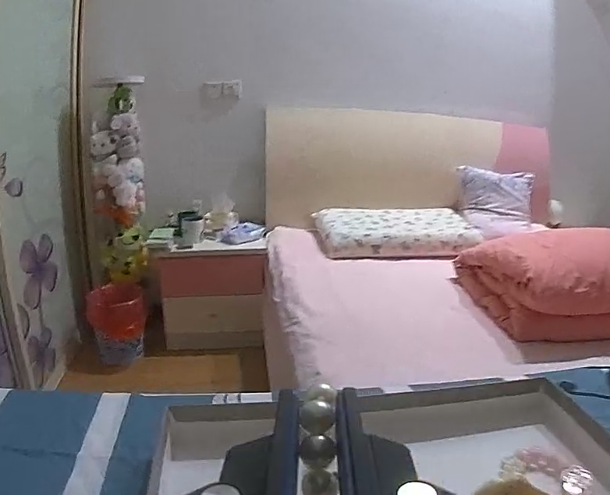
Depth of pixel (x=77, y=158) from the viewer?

about 1967 mm

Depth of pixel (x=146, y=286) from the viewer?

about 2020 mm

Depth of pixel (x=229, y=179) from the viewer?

about 2171 mm

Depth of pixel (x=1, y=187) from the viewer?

about 1287 mm

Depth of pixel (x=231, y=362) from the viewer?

about 1901 mm

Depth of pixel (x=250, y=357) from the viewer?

about 1949 mm

